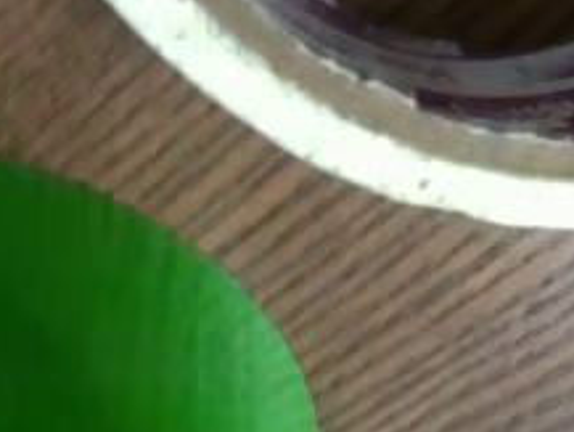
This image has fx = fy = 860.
In camera coordinates, the point at <33, 86> has a depth of 8.3 cm.
Measured from the camera, the closer of the point at <390, 170> and the point at <133, 162> is the point at <390, 170>.
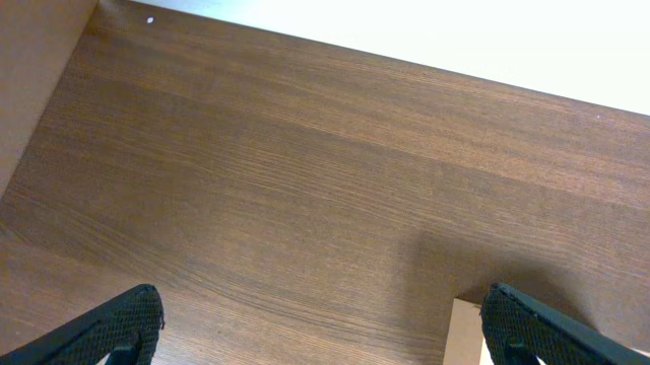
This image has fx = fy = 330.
In camera coordinates, the point at <175, 316> has a depth of 44.8 cm.
Measured from the camera, the closer of the point at <526, 308> and the point at <216, 219> is the point at <526, 308>.
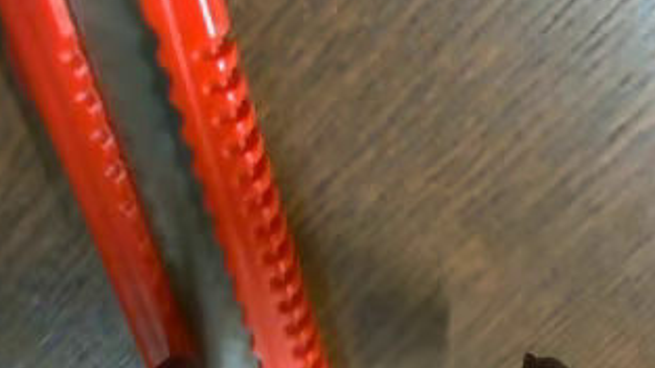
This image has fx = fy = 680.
In camera coordinates, the point at <197, 231> has a depth of 9.4 cm.
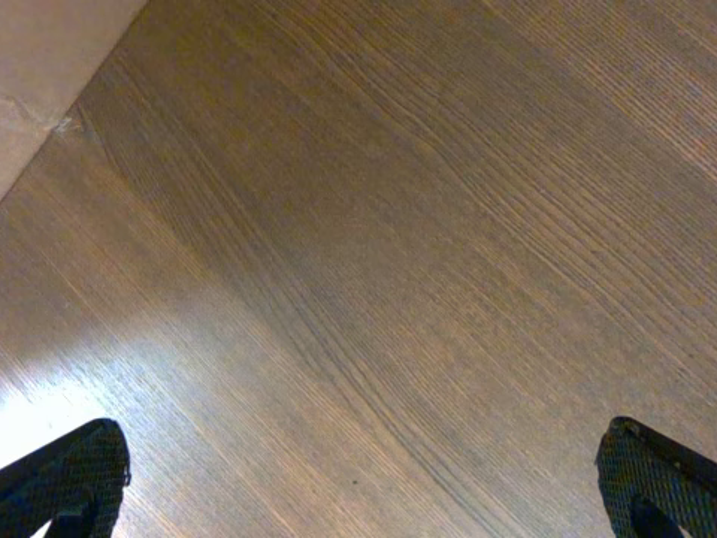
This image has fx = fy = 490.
In camera coordinates, the point at <395, 435> has a depth of 34.6 cm.
